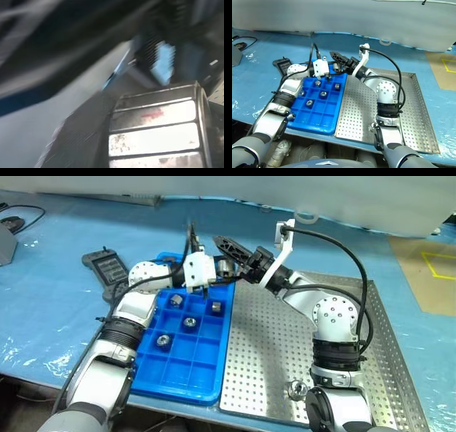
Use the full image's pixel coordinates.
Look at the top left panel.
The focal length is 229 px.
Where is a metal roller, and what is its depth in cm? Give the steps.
Location: (157, 147)
Edges: (109, 165), (203, 152)
Apparent size = √((203 − 109)² + (165 − 152)²) = 95 px
Actual size ≈ 2.7 cm
Depth = focal length × actual size ÷ apparent size = 229 × 2.7 ÷ 95 = 6.5 cm
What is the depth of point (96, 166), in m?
0.06
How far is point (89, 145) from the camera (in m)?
0.07
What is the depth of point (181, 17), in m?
0.09
